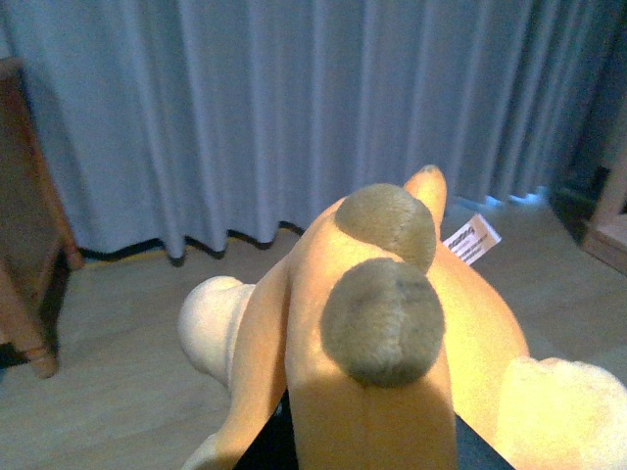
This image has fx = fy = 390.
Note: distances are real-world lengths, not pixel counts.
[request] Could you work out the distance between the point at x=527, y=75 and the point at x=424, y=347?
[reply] 1164 millimeters
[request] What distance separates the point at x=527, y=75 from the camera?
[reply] 996 millimeters
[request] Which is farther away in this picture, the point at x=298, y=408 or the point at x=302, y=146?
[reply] The point at x=302, y=146
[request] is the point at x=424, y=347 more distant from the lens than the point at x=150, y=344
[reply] No
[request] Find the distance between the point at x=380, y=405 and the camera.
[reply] 61 millimeters
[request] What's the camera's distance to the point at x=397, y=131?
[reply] 981 millimeters
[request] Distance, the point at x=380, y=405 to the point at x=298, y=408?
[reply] 14 millimeters
